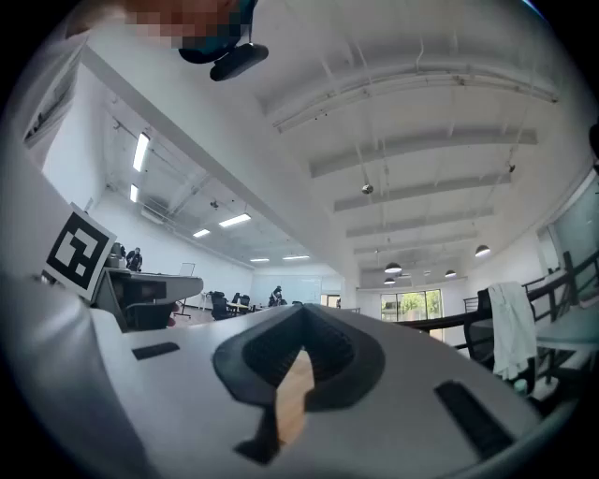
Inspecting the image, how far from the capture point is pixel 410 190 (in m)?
3.018

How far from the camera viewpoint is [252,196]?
1.498 metres

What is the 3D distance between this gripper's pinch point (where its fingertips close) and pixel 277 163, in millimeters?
2130

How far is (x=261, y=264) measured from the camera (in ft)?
24.416

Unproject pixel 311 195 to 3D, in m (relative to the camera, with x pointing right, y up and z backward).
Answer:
(0.184, 0.826, -2.873)

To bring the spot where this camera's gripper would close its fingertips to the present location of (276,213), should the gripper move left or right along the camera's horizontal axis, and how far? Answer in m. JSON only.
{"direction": "left", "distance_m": 0.318}

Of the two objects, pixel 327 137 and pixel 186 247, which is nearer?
pixel 327 137

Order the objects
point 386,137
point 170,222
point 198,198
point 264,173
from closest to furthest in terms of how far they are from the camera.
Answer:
point 264,173 < point 386,137 < point 198,198 < point 170,222

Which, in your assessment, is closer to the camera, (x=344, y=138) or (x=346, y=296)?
(x=344, y=138)

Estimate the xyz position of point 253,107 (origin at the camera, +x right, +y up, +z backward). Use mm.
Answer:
(-681, 1782, -1497)

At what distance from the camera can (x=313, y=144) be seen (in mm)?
2349

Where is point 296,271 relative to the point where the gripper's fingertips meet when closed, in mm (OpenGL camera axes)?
(-289, -1689, -6567)

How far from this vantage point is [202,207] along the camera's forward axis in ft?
14.185

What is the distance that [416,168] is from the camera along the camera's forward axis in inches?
95.10

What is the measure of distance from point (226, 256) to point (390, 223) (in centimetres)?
719.8

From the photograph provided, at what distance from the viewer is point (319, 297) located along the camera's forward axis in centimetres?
582.6

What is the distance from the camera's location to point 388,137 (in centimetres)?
195.5

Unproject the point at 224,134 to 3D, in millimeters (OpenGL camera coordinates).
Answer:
(-791, 1027, -1142)

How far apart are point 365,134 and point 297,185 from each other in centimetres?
151.5

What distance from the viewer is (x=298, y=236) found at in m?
2.271

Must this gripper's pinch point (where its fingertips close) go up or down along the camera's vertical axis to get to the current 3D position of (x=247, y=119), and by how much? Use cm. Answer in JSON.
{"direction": "up", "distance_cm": 151.6}

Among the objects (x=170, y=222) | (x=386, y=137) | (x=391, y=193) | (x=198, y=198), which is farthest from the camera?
(x=170, y=222)

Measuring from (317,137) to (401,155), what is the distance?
67.16 inches

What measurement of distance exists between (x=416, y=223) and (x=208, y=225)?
8141 mm

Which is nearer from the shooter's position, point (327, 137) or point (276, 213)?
point (276, 213)

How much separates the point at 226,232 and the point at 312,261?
4.228 metres

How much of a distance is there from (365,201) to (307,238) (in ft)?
7.128
